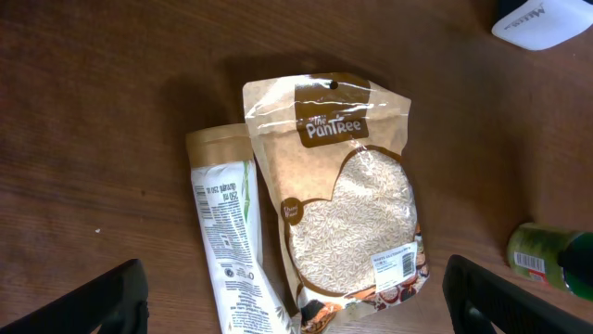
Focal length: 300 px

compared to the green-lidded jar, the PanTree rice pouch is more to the left in this shot.
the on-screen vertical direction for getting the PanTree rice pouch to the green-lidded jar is down
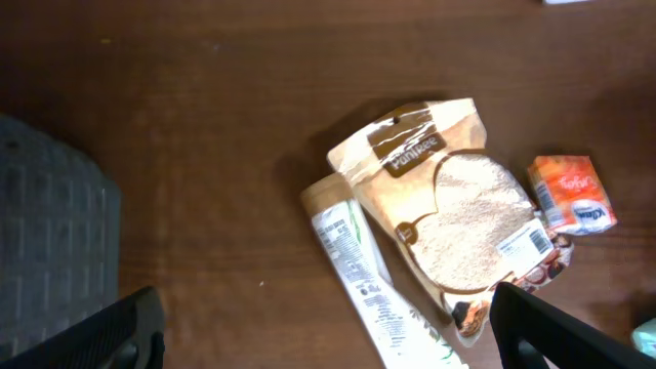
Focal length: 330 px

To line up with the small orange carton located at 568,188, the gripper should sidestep right.
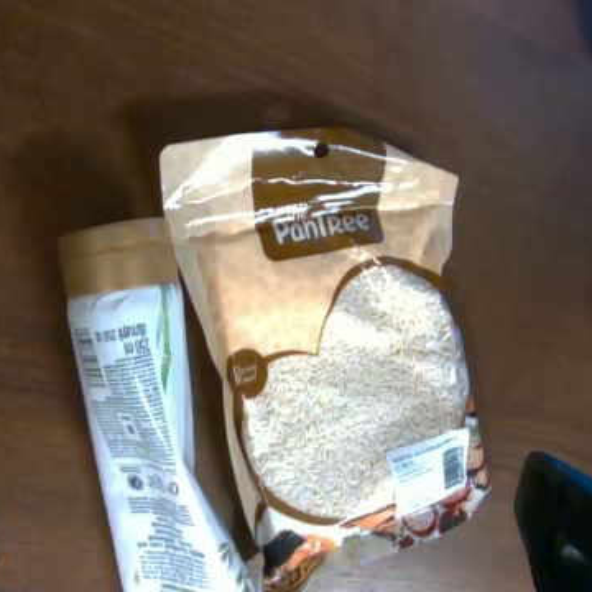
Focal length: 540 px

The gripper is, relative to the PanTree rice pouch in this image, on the left.
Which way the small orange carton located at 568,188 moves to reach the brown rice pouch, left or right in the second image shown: left.
